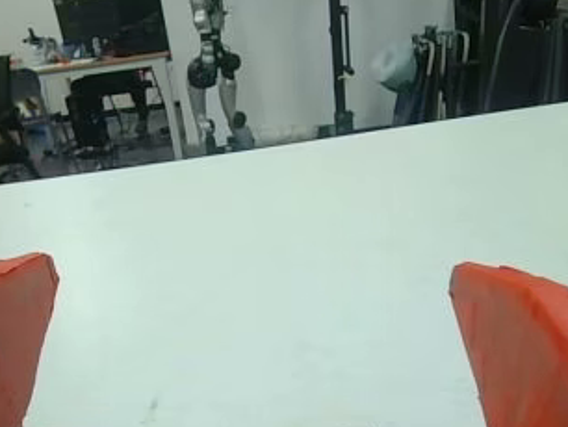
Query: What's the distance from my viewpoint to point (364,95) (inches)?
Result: Somewhere near 145.4 inches.
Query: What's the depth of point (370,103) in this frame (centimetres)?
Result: Approximately 370.2 centimetres.
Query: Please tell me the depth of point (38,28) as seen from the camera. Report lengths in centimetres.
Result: The camera is 424.7 centimetres from point (38,28).
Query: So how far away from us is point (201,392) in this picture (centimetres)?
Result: Maybe 23.5 centimetres.
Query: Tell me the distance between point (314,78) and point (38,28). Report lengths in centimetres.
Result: Close to 207.1 centimetres.
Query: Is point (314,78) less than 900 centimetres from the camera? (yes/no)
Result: yes
